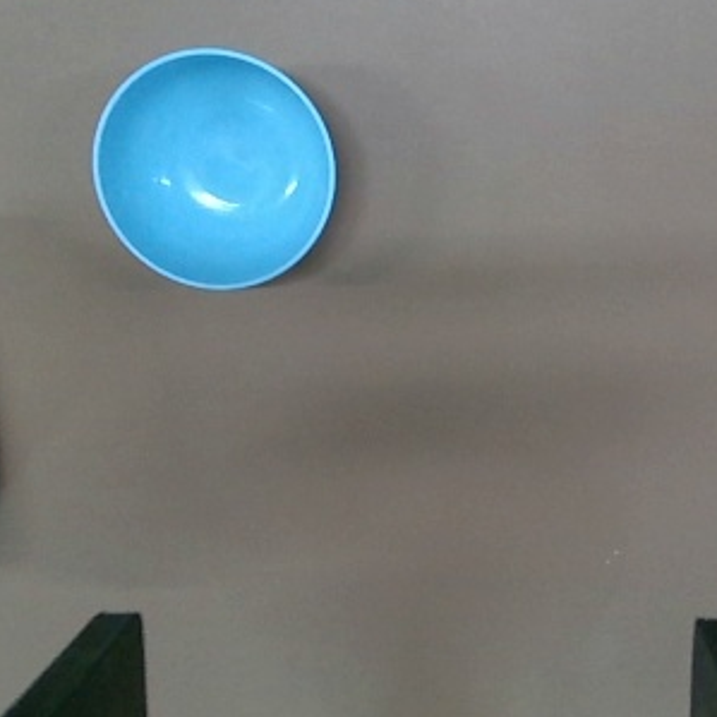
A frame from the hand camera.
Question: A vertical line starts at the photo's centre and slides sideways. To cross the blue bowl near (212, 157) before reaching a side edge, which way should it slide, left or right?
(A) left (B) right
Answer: (A) left

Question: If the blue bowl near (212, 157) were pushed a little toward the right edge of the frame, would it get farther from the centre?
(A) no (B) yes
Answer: (A) no

